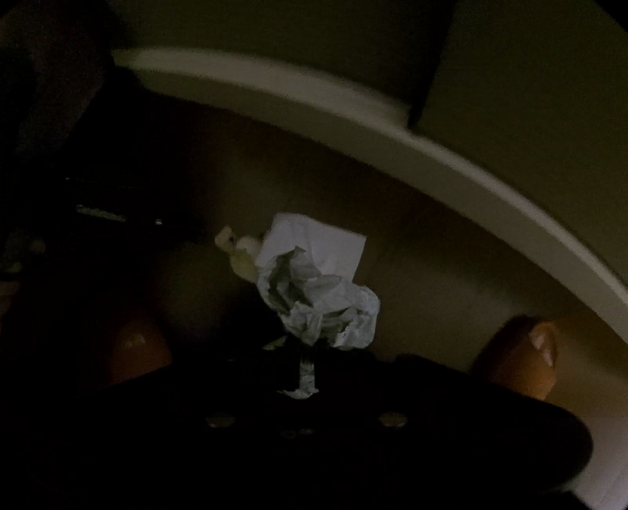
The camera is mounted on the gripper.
Between the surface at <541, 210> and the surface at <523, 240>, the one closer to the camera is the surface at <541, 210>.
Between the surface at <472, 177> and the surface at <243, 164>, the one closer to the camera is the surface at <472, 177>.
Between the surface at <551, 208> and the surface at <262, 218>, the one closer to the camera is the surface at <551, 208>.
From the surface at <267, 143> to the surface at <551, 208> it is 31.3 centimetres.
